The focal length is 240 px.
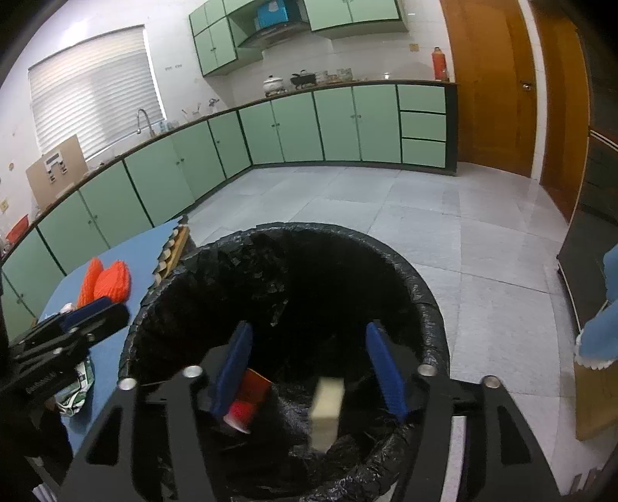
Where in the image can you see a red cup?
[248,402]

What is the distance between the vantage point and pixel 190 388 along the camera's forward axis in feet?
0.206

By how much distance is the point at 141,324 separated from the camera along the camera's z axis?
0.754ft

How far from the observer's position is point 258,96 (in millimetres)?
2360

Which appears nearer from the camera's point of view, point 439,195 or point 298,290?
point 298,290

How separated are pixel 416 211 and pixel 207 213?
157.2 centimetres

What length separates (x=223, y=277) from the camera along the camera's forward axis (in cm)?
31.2

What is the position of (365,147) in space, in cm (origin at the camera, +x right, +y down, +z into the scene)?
(46.6, -97.3, 179.7)

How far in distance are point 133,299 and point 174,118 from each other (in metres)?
2.611

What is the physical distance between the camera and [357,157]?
1900 mm

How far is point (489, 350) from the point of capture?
57.0 cm

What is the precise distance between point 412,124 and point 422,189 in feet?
1.797

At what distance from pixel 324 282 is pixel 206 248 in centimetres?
16.7

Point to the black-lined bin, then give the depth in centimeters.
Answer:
(421,294), 20.3 centimeters

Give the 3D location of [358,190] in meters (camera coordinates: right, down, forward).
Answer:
(0.337, -0.499, 1.569)

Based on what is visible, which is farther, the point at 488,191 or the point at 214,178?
the point at 214,178

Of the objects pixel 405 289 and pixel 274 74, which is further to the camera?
pixel 274 74

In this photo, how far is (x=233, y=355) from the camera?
8.7cm

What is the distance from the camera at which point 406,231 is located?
1.120m
